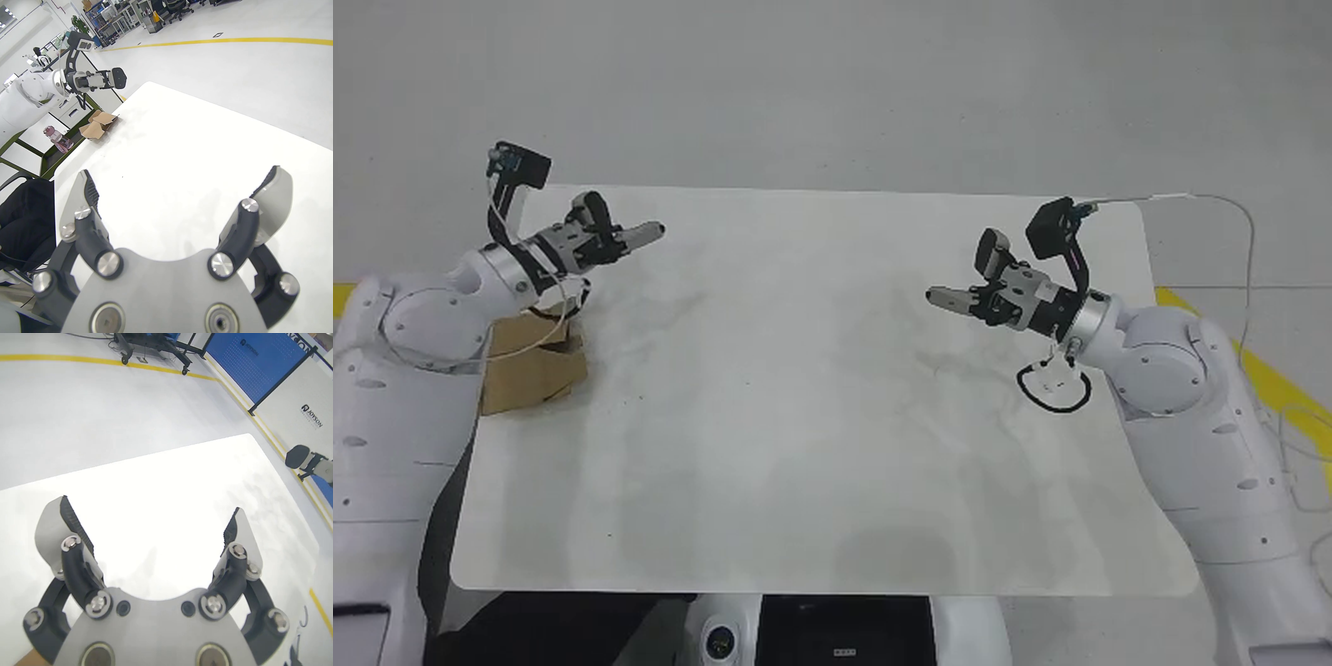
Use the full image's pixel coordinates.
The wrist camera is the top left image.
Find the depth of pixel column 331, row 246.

The depth at pixel column 331, row 246 is 6.7 in.

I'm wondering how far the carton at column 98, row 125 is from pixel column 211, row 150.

A string stretched from pixel column 211, row 150 to the carton at column 98, row 125 would measure 18.2 in.

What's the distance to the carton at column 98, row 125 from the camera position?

From where the picture was taken, the carton at column 98, row 125 is about 23.1 in away.

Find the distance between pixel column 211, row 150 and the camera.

Pixel column 211, row 150 sits 13.3 in from the camera.

